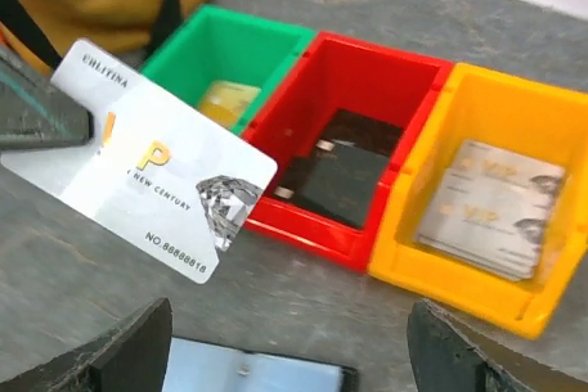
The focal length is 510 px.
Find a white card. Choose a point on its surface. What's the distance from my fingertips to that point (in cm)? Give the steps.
Where the fingertips would meet: at (287, 312), depth ≈ 14.9 cm
White card: at (173, 183), depth ≈ 18.2 cm
Forward = object depth − fingertip depth = 18.2 − 14.9 = 3.3 cm
Right of the fingertips ≈ -4.2 cm
Down from the fingertips ≈ -4.3 cm
Distance = √(forward² + right² + down²) = √(3.3² + (-4.2)² + (-4.3)²) = 6.9 cm
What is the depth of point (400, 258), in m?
0.346
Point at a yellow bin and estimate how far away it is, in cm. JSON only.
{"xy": [556, 125], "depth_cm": 38.5}
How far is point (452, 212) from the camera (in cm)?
39.7
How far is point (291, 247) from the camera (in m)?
0.412
